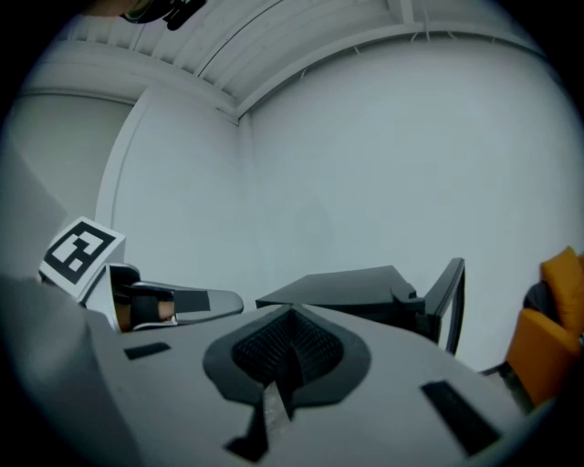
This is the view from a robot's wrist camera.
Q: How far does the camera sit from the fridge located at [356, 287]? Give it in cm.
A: Roughly 32.9 cm.
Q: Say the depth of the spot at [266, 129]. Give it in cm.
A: Roughly 110.3 cm.
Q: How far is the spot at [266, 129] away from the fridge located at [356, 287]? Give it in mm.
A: Roughly 1415 mm.
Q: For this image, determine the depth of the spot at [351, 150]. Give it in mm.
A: Roughly 750 mm.
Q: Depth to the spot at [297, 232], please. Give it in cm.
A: Roughly 92.9 cm.
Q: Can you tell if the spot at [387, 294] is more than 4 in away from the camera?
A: Yes.
